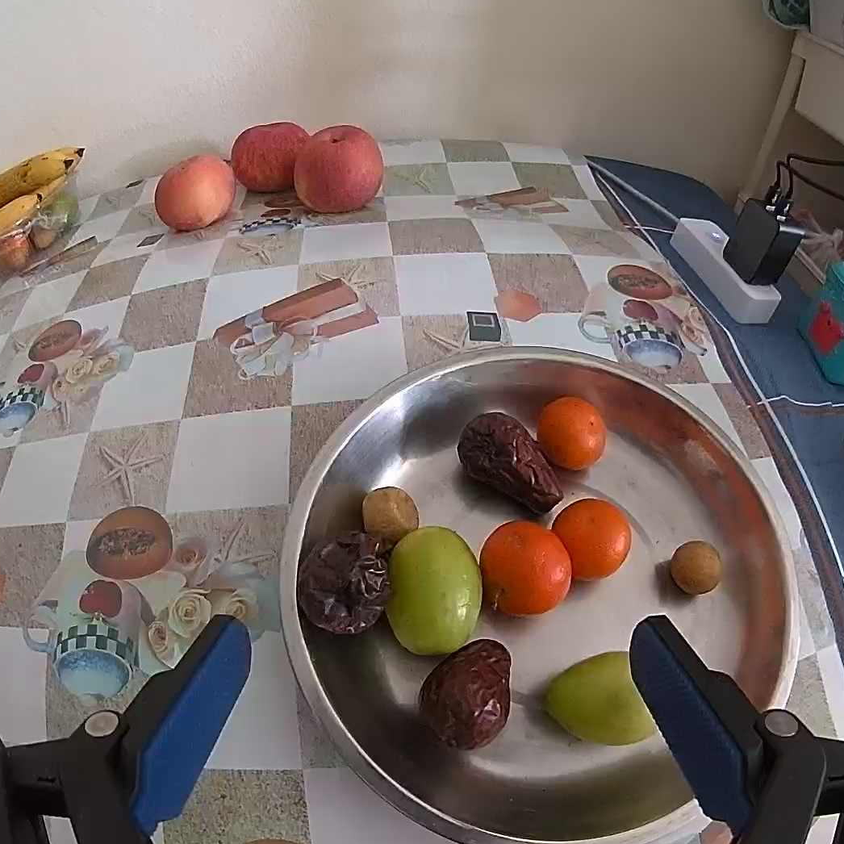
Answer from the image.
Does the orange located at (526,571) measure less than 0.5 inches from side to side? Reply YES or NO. NO
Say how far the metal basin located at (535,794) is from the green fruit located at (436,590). 3.6 inches
